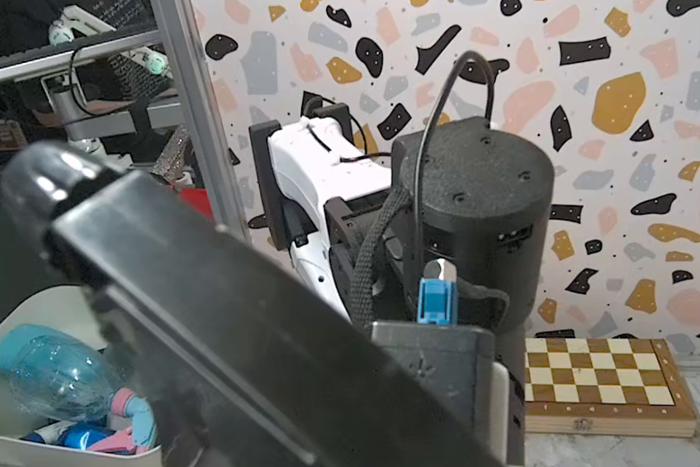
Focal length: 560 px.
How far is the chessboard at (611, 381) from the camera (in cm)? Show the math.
Real size ≈ 12.2 cm
Endpoints: (611, 435), (612, 339)
Size in pixels = √((612 − 611)² + (435 − 339)²) = 96 px
Depth = focal length × real size / size in pixels = 560 × 12.2 / 96 = 71.2 cm
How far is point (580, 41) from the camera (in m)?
0.592
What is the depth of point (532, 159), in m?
0.213
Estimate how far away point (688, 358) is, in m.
0.771
